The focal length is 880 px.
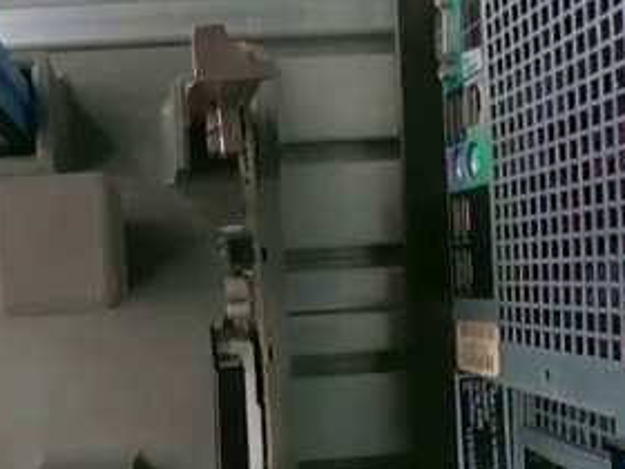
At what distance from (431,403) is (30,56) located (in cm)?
18.5

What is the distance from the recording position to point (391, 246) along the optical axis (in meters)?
0.338

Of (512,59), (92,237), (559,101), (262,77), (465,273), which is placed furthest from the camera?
(465,273)

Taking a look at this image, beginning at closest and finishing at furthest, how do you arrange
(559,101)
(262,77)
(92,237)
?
(92,237) < (262,77) < (559,101)

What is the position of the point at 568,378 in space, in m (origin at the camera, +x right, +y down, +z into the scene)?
(0.066, 0.038, 0.239)

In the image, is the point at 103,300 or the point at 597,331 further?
the point at 597,331

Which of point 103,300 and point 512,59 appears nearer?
point 103,300

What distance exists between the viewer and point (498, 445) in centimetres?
32.2

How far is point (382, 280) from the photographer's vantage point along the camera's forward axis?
33.7 centimetres

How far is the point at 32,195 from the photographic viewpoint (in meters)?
0.177

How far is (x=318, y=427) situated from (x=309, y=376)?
2.0cm

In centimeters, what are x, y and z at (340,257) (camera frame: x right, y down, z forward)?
(1.0, 0.9, 33.5)

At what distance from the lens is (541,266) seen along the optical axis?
0.253 m

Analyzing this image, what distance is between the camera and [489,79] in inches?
11.26

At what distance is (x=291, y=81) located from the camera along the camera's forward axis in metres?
0.336

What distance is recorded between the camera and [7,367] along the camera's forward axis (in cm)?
30.6

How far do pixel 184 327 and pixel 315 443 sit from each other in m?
0.067

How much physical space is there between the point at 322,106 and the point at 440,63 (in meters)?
0.046

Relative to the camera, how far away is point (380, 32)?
34.2cm

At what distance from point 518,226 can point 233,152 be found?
0.087 metres

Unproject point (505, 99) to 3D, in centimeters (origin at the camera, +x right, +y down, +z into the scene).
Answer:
(5.6, -3.9, 27.5)

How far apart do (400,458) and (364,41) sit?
157 millimetres

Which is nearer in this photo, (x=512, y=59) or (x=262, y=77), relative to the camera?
(x=262, y=77)
